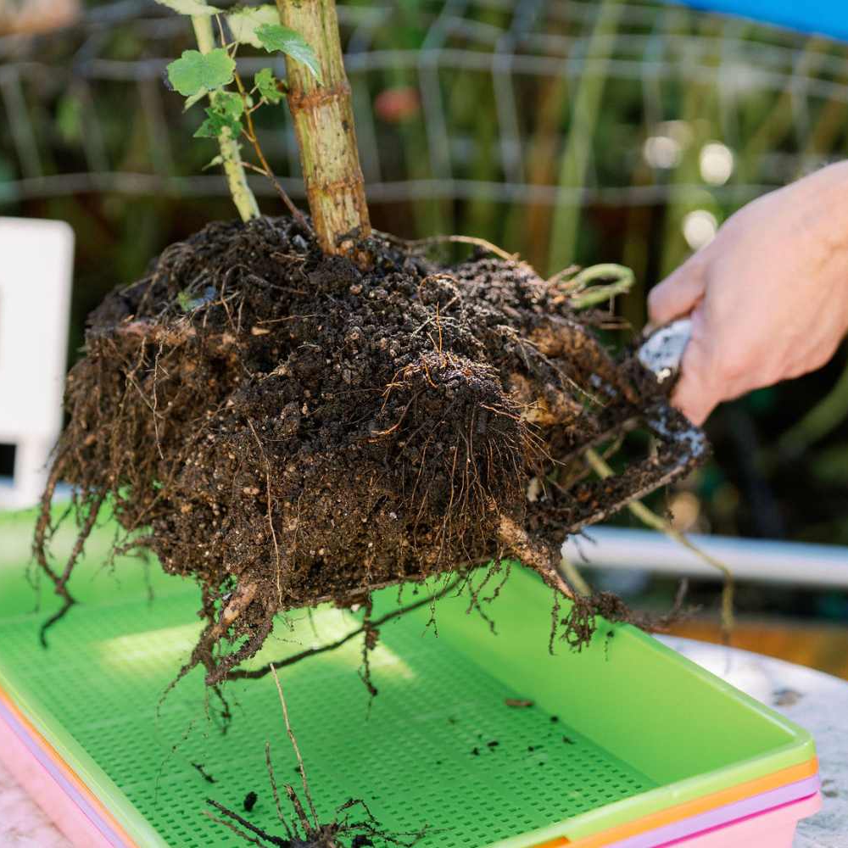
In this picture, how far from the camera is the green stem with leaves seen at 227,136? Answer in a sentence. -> The depth is 796 mm.
